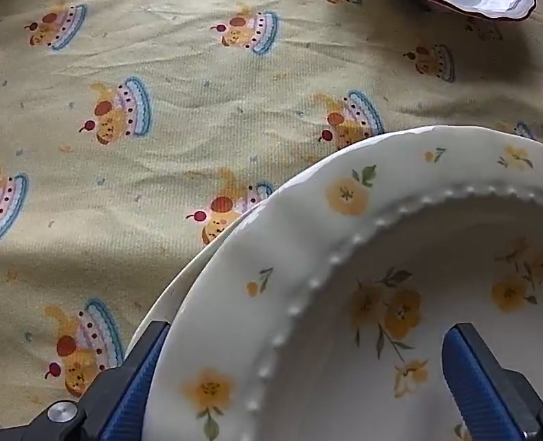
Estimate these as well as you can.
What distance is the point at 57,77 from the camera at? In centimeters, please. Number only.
19.9
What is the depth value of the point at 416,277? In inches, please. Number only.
4.8
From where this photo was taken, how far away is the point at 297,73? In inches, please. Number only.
8.7
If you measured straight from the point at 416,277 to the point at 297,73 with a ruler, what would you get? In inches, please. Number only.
5.6
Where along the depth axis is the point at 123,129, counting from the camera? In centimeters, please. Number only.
19.3
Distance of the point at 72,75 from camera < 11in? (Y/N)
Y.
